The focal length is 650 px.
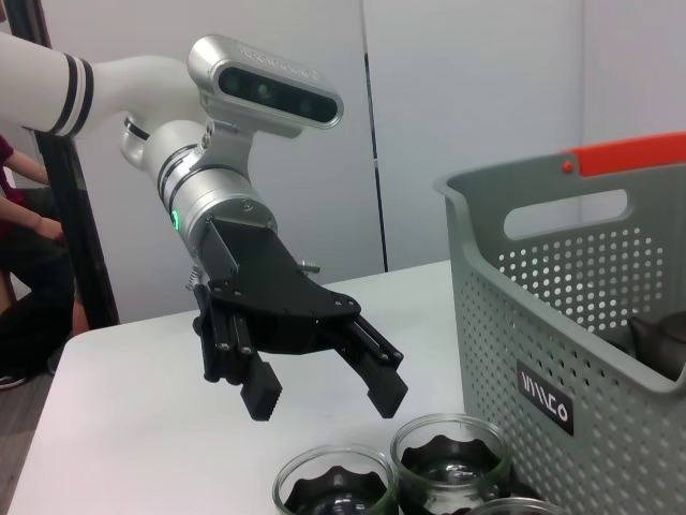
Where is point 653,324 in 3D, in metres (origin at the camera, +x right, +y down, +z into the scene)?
(0.249, 0.052, 0.537)

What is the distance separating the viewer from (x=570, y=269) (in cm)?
53.4

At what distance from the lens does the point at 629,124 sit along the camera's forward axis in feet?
2.563

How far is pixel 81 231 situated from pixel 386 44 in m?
0.632

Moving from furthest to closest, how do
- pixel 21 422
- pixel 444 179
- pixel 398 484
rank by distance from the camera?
pixel 21 422 → pixel 444 179 → pixel 398 484

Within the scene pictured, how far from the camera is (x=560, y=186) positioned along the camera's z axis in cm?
50.8

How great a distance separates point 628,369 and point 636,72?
585 mm

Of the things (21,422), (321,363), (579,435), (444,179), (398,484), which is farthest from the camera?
(21,422)

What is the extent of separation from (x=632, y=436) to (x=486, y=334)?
155 millimetres

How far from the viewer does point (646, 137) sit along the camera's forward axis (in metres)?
0.521

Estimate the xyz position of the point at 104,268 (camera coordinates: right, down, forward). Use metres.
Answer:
(-0.338, 0.011, 0.902)

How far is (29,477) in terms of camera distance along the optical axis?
52.6cm

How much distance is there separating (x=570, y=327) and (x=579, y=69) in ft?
2.233

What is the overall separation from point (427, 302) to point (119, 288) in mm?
432

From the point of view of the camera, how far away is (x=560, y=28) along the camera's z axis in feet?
2.864

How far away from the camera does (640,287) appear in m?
0.552

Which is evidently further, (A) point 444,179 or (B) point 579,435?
(A) point 444,179

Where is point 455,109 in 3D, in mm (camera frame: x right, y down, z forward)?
(144, -206, 890)

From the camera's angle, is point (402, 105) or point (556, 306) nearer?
point (556, 306)

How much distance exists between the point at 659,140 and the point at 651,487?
328 mm

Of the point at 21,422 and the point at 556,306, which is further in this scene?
the point at 21,422

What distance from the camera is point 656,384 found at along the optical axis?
0.261 meters

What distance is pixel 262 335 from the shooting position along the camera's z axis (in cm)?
35.2
